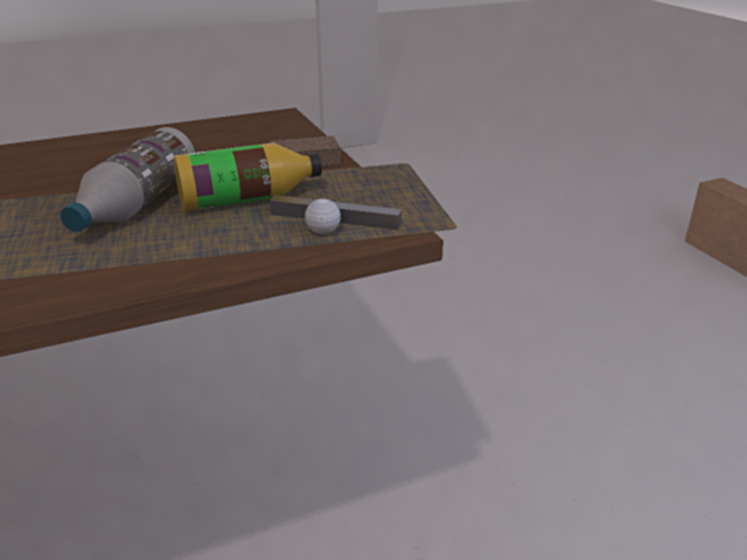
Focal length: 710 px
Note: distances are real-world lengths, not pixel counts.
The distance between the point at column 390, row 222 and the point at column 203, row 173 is 22.5cm.
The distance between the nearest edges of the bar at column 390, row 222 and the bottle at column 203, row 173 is 0.9cm.
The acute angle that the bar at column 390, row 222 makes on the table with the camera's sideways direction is 15°.
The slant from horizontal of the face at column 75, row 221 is 90°.
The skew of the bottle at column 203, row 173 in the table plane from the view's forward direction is 69°.
